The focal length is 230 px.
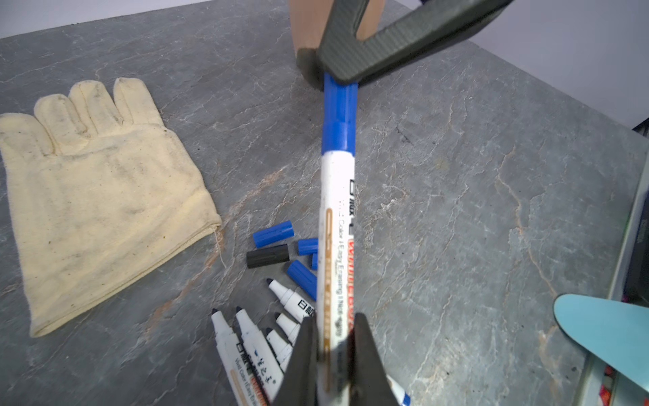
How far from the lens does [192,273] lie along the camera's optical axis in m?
0.185

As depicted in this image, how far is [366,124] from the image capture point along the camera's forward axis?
0.305 metres

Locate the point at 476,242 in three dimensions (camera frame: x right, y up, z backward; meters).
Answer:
(0.149, -0.040, -0.231)

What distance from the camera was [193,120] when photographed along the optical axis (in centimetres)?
27.3

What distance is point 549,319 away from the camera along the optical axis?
0.200 meters

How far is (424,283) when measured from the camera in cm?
20.4

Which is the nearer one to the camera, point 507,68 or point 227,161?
point 227,161

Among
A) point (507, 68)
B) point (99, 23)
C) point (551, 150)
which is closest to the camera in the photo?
point (551, 150)

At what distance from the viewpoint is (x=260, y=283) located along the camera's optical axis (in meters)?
0.188

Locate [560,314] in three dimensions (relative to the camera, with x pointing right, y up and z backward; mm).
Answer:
(204, -95, -201)

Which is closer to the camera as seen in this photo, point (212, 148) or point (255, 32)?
point (212, 148)

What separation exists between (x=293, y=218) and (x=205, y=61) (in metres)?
0.278

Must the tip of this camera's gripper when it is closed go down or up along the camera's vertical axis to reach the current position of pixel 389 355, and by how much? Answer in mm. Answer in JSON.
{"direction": "down", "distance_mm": 59}

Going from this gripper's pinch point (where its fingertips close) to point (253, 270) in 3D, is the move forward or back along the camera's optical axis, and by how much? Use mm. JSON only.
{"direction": "forward", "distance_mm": 98}

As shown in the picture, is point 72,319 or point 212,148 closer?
point 72,319

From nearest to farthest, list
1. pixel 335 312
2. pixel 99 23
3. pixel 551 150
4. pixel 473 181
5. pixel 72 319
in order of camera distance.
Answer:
pixel 335 312
pixel 72 319
pixel 473 181
pixel 551 150
pixel 99 23

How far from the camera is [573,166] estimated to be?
0.312 meters

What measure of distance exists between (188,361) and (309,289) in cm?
9.3

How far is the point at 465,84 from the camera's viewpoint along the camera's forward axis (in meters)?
0.389

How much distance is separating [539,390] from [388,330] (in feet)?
0.387

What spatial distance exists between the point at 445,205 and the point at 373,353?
0.726 feet

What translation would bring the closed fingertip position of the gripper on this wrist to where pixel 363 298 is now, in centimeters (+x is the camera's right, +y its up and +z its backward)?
(3.0, -2.6, -9.6)

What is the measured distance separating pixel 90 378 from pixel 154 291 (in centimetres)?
5.4

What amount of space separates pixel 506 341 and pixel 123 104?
0.441 meters

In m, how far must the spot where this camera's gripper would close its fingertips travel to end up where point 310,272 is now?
0.094

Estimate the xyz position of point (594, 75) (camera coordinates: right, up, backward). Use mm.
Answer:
(480, 210, -413)

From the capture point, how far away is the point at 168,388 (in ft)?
0.487
